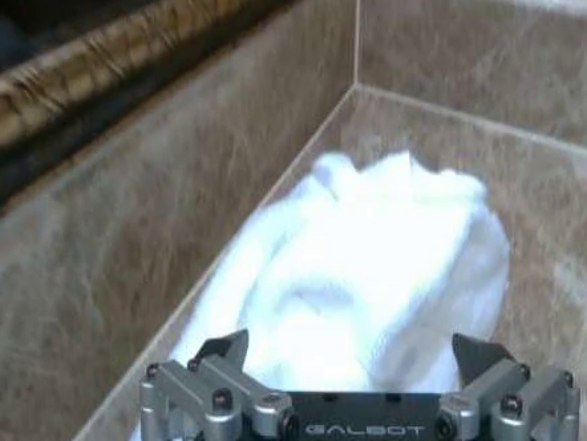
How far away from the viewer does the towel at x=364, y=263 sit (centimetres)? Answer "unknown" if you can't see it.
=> 22.7 centimetres
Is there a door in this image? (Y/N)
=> N
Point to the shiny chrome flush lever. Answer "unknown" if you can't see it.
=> unknown
